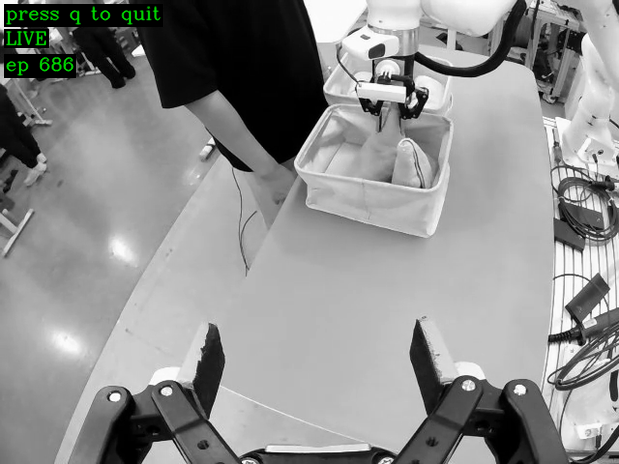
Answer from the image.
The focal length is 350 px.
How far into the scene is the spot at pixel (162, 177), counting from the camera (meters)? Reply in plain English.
The picture puts the spot at pixel (162, 177) at a depth of 2.185 meters.
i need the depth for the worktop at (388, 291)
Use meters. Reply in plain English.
In camera coordinates, the worktop at (388, 291) has a depth of 0.623 meters.
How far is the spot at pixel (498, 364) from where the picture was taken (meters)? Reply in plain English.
In camera coordinates, the spot at pixel (498, 364) has a depth of 0.514 meters.
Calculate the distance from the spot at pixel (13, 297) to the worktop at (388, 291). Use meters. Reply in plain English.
The spot at pixel (13, 297) and the worktop at (388, 291) sit about 2.656 meters from each other.
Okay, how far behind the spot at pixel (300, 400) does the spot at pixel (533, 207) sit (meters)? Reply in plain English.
The distance from the camera to the spot at pixel (533, 207) exceeds that to the spot at pixel (300, 400) by 0.117 meters.
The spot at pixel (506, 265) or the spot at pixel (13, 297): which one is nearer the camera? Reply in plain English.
In the depth comparison of the spot at pixel (506, 265) and the spot at pixel (13, 297), the closer one is the spot at pixel (506, 265).
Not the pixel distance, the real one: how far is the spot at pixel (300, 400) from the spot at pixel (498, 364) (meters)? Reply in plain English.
A straight line from the spot at pixel (300, 400) to the spot at pixel (498, 364) would be 0.346 meters long.
